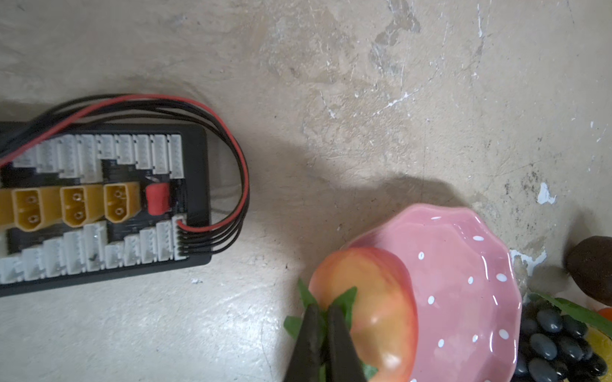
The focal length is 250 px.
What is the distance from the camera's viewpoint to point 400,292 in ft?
0.34

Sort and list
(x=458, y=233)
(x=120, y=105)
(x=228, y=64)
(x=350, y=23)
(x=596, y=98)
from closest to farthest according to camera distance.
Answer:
1. (x=120, y=105)
2. (x=228, y=64)
3. (x=350, y=23)
4. (x=458, y=233)
5. (x=596, y=98)

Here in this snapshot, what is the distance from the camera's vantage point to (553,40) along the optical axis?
9.08 inches

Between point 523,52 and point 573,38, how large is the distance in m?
0.09

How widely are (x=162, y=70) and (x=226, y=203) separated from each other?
74mm

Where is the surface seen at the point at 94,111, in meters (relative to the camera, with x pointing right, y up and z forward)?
(-0.088, 0.031, 0.109)

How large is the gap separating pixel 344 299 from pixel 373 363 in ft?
0.08

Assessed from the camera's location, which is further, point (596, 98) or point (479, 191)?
point (596, 98)

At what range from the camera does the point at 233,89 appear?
14.6 centimetres

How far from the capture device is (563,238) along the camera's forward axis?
255 mm

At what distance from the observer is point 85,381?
5.38 inches

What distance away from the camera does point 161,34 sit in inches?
5.26

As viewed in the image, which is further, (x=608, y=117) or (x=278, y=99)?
(x=608, y=117)

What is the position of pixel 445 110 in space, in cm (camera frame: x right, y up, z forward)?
(11.4, 6.1, 19.4)

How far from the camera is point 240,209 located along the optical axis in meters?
0.13

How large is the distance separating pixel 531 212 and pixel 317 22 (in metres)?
0.26

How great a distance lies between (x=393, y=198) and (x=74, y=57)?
19.7 centimetres

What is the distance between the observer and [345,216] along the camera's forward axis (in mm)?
173

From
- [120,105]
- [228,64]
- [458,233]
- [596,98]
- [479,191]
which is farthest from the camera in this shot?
[596,98]

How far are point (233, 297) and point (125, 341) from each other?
0.06 meters

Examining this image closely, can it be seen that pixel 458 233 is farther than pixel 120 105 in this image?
Yes

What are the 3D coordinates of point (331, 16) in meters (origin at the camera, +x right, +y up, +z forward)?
(0.017, 0.109, 0.160)

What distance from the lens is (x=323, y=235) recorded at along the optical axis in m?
0.17
